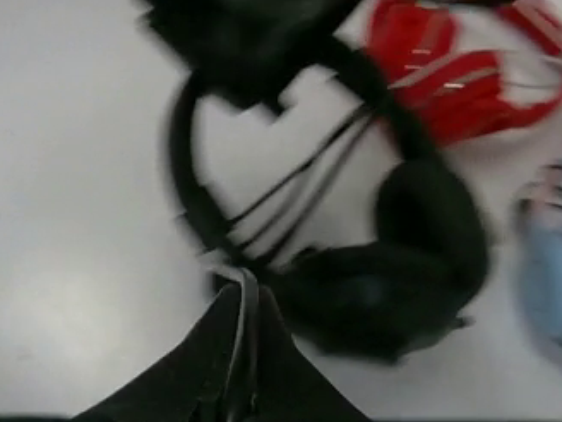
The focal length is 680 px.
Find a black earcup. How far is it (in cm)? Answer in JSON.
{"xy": [425, 210], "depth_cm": 37.4}
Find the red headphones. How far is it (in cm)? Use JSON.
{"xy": [453, 90], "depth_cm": 46.6}
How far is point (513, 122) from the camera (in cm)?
50.0
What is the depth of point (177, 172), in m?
0.325
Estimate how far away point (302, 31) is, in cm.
22.6
